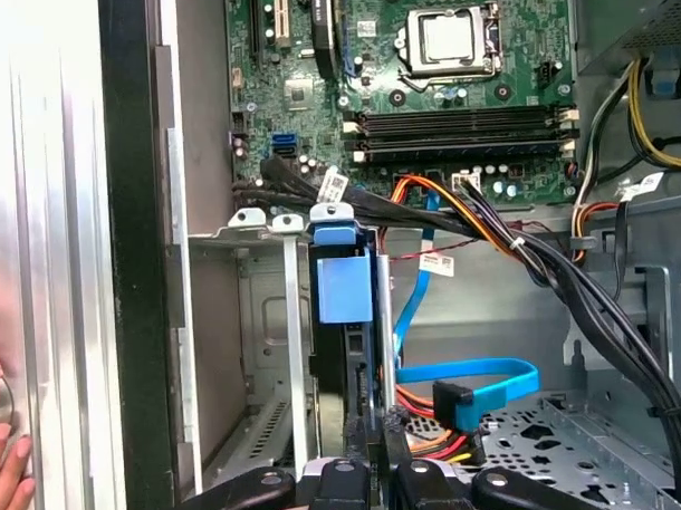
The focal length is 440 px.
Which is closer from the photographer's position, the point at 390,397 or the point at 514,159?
the point at 390,397

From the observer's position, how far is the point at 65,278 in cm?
34.4

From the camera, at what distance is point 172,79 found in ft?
0.555

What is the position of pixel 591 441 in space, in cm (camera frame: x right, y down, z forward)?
(14.2, 10.5, 24.4)

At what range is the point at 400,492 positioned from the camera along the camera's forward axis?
0.106m

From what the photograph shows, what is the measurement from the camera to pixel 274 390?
13.08 inches

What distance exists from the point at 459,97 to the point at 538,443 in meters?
0.232

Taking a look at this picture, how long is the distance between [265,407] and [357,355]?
0.151 meters

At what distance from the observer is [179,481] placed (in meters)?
0.166

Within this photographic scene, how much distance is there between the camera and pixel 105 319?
343mm

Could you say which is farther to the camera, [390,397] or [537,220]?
[537,220]

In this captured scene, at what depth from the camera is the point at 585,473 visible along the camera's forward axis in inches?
8.74

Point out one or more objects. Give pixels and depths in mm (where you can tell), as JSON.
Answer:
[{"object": "blue cable", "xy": [496, 393]}, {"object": "disk", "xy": [345, 289], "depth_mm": 177}]

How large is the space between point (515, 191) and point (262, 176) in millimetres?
173

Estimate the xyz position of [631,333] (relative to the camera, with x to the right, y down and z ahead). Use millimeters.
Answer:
(144, 39, 214)

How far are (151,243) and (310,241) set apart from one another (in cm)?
6.1

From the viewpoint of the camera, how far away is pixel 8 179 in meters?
0.345

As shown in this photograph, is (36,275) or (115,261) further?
(36,275)
